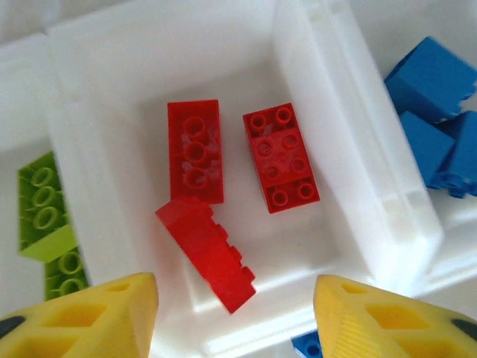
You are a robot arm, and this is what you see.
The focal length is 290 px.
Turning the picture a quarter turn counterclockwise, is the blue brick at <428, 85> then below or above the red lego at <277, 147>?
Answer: above
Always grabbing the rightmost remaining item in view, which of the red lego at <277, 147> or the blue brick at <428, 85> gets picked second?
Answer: the red lego
